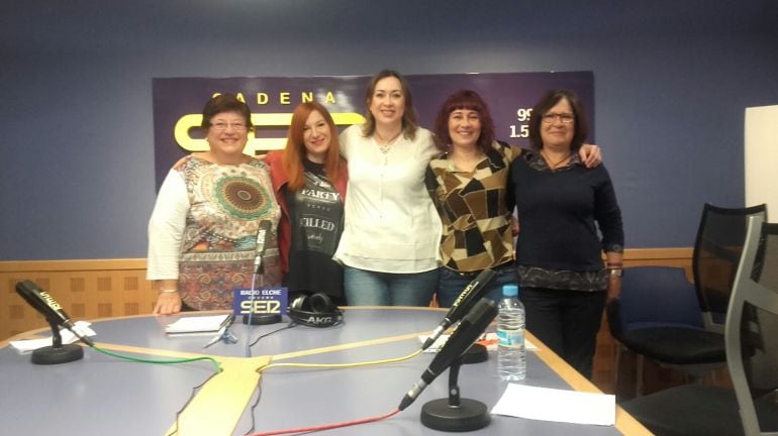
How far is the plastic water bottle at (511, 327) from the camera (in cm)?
150.9
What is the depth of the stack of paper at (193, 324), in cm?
200.0
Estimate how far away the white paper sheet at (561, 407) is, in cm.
124.3
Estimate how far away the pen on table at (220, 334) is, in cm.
189.6
